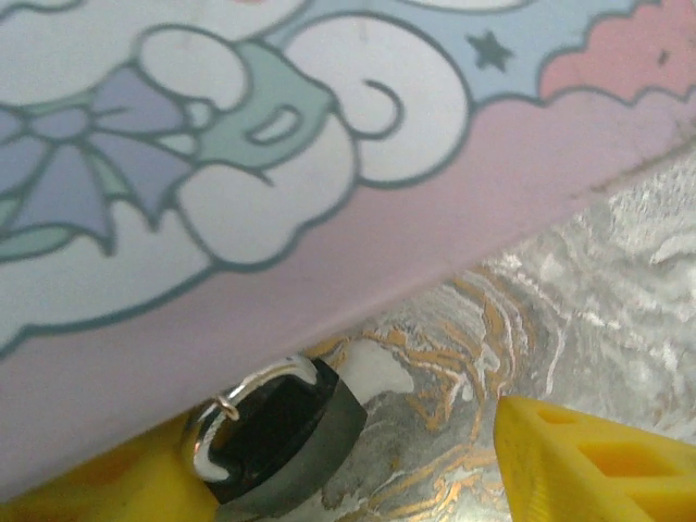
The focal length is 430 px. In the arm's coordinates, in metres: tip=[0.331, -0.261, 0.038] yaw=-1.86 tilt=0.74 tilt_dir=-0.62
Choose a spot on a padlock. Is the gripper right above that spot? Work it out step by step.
Padlock: at (266, 440)
Spot straight below the gripper: (353, 419)
Error right in the picture ≈ -0.019 m
Error up in the picture ≈ -0.003 m
Picture right, in the arm's axes = (cos(yaw), sin(yaw)) = (cos(-1.86), sin(-1.86)) = (-0.285, -0.958)
Picture up, in the arm's axes = (-sin(yaw), cos(yaw)) = (0.958, -0.285)
Move = error right · picture right + error up · picture up = -0.019 · (-0.285, -0.958) + (-0.003) · (0.958, -0.285) = (0.003, 0.019) m
Goal = tip + move = (0.331, -0.261) + (0.003, 0.019) = (0.334, -0.242) m
Length of the move = √(0.003² + 0.019²) = 0.019 m
Lined up (within 0.02 m)? 0.019 < 0.02, so yes
